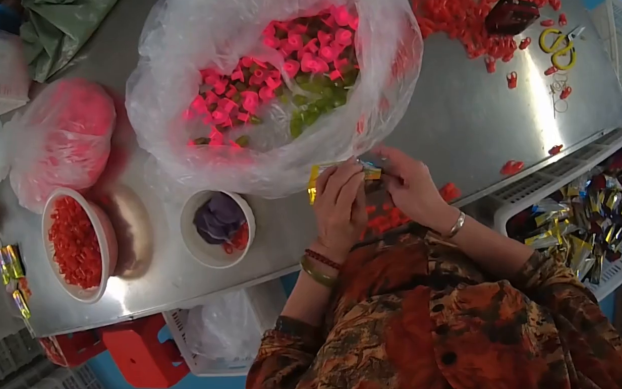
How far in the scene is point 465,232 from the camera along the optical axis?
1.233 ft

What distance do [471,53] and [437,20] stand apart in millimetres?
101

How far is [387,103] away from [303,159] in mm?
195

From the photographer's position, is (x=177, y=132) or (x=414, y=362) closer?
(x=414, y=362)

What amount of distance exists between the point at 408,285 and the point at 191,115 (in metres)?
0.545

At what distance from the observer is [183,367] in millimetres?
1081

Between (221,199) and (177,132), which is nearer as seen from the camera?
(177,132)

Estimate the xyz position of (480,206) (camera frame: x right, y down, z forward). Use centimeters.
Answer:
(43.6, 3.4, 72.1)

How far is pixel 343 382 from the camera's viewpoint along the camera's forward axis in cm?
24.5

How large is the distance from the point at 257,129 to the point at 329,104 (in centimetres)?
16.1

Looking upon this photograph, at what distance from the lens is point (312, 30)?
581 millimetres

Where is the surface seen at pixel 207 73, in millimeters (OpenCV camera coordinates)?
(-221, -252, 594)

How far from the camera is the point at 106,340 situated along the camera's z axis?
1.023 meters

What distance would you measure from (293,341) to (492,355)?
10.94 inches

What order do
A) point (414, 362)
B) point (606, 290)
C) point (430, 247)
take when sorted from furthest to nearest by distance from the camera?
point (606, 290), point (430, 247), point (414, 362)

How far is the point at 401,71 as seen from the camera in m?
0.500

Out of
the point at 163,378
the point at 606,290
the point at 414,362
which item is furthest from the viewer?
the point at 163,378

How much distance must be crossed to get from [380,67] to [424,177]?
0.728 feet

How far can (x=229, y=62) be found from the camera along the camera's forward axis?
0.528 meters

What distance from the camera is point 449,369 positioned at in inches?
7.93

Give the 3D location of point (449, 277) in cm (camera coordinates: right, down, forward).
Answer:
(18.3, 11.2, 37.6)

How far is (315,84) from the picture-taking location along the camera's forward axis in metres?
0.598

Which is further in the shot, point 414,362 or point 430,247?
point 430,247
